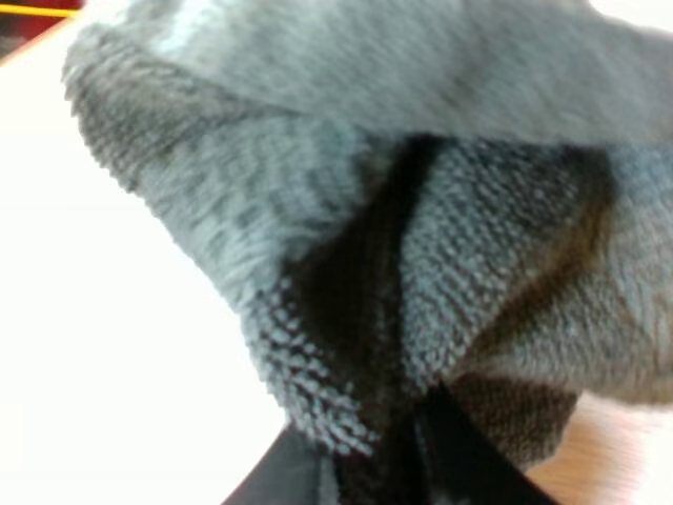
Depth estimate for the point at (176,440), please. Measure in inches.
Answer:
Somewhere near 14.1 inches.
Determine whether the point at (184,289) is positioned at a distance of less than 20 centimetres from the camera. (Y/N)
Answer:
N.
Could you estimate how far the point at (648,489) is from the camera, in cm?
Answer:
That's 21.5 centimetres.
